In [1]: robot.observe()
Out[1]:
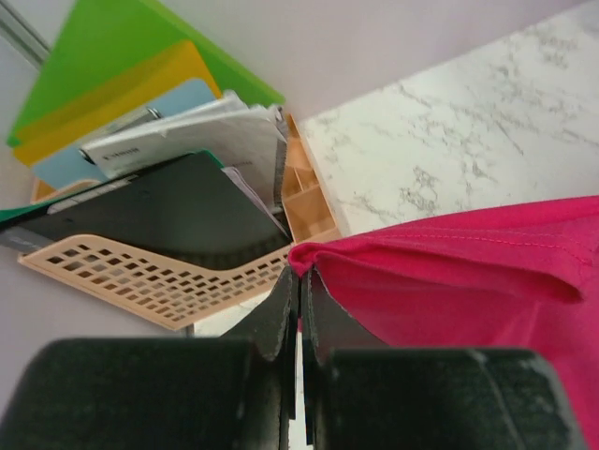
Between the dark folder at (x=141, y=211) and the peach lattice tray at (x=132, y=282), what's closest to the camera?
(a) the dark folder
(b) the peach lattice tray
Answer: a
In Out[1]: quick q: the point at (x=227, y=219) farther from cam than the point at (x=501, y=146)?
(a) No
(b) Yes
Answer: a
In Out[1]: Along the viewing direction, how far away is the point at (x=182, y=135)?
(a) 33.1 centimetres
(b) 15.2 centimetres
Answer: a
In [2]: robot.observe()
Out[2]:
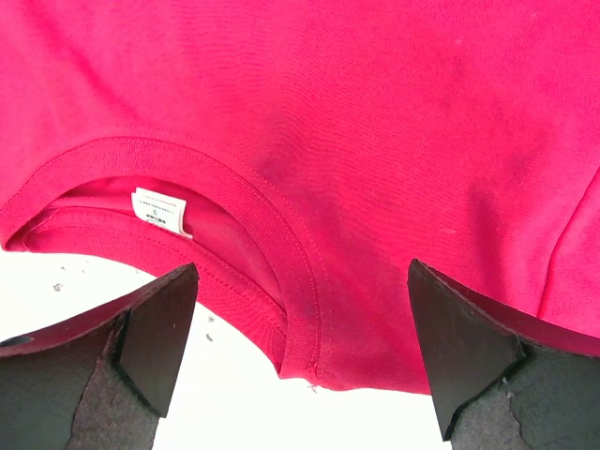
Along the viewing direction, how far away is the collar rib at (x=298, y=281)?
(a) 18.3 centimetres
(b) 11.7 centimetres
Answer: a
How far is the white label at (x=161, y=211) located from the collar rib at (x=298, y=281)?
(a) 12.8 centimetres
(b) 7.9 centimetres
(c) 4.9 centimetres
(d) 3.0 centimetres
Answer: b
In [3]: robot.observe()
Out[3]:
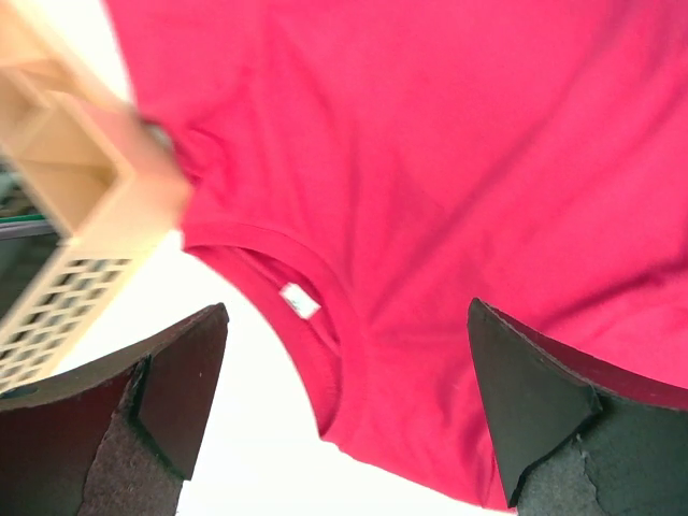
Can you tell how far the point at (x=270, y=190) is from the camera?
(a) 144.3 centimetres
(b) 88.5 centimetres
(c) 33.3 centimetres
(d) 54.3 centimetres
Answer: c
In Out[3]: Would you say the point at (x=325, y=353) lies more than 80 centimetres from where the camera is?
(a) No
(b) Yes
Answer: a
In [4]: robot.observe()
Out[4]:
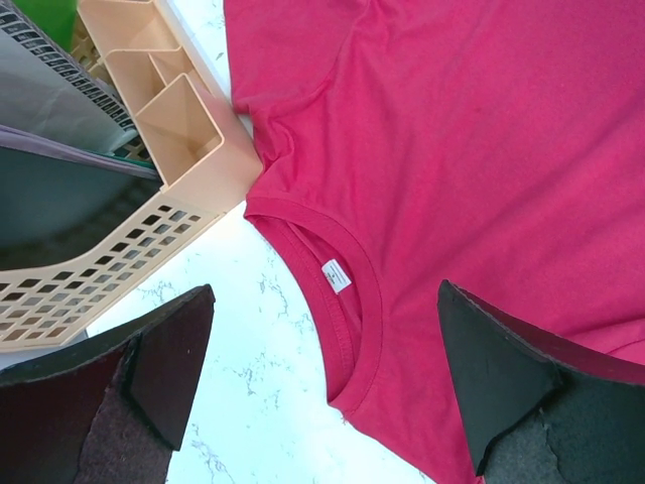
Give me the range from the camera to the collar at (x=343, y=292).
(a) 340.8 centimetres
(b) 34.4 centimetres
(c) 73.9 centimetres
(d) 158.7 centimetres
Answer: b
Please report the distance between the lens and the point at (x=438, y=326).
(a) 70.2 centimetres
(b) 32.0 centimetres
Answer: b
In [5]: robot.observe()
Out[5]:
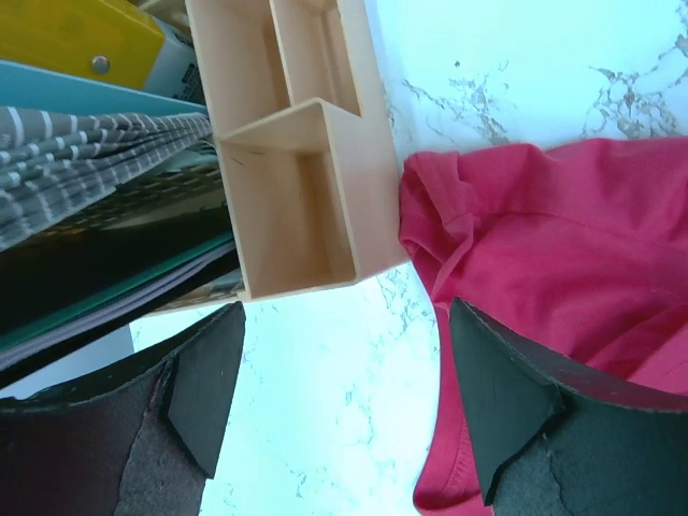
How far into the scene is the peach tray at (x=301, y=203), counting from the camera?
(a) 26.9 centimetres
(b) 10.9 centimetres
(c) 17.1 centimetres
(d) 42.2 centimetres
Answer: a
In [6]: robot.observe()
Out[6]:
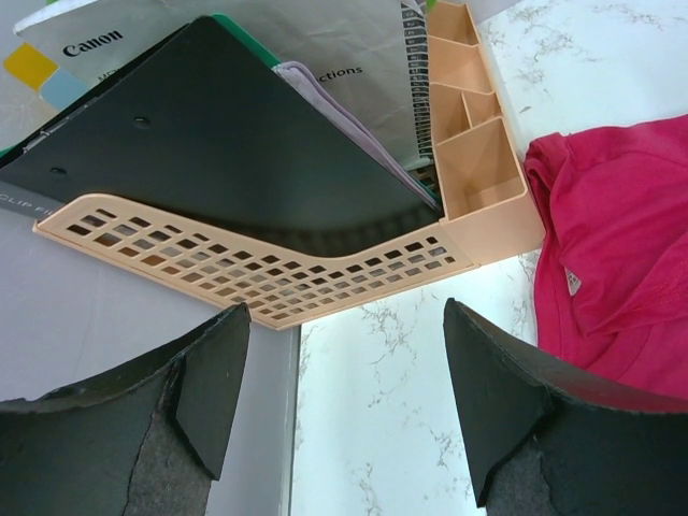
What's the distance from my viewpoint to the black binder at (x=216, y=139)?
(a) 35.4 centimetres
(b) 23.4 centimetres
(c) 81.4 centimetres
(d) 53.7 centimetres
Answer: b
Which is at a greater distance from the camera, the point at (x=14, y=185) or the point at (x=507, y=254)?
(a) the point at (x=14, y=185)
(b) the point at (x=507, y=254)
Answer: b
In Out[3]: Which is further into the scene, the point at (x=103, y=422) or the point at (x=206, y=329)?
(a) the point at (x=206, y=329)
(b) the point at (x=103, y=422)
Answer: a
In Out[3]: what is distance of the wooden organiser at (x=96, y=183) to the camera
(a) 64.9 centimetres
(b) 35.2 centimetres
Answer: b
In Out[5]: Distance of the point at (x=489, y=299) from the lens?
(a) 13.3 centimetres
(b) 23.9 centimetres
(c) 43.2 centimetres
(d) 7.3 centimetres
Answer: b
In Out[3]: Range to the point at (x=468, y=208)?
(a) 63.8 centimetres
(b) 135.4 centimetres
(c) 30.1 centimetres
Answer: c
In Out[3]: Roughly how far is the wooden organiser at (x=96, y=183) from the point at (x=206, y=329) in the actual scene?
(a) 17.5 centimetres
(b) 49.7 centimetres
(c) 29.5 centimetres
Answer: c
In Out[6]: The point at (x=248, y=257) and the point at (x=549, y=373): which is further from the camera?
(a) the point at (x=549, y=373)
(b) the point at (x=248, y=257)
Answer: b
